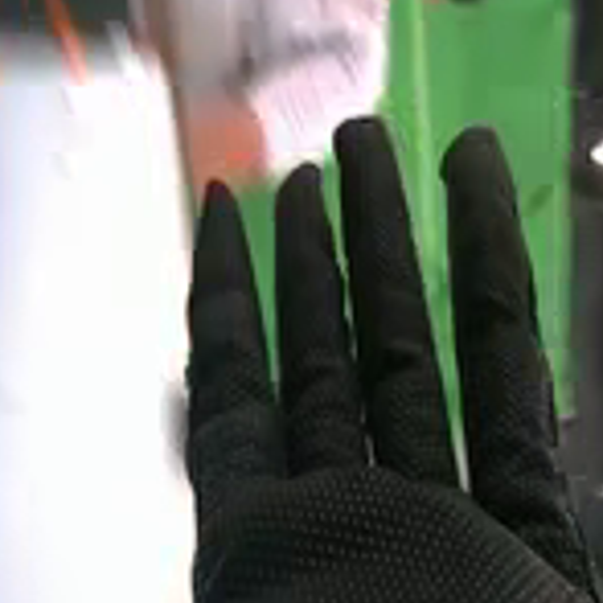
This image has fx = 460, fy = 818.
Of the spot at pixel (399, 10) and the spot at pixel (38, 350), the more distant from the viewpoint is the spot at pixel (399, 10).
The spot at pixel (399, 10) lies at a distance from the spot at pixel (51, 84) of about 100 centimetres.
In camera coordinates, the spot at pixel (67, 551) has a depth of 23 centimetres.
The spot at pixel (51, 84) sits 25 centimetres from the camera.
